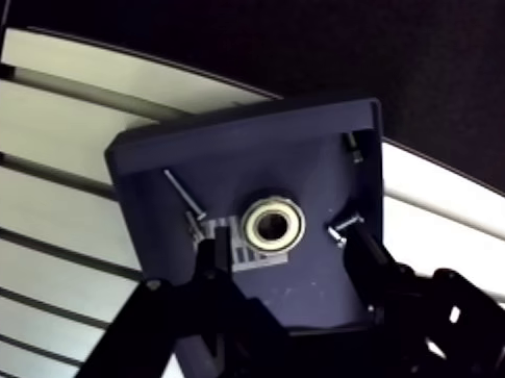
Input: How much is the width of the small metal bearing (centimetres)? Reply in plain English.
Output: Edge to edge, the small metal bearing spans 3 centimetres.
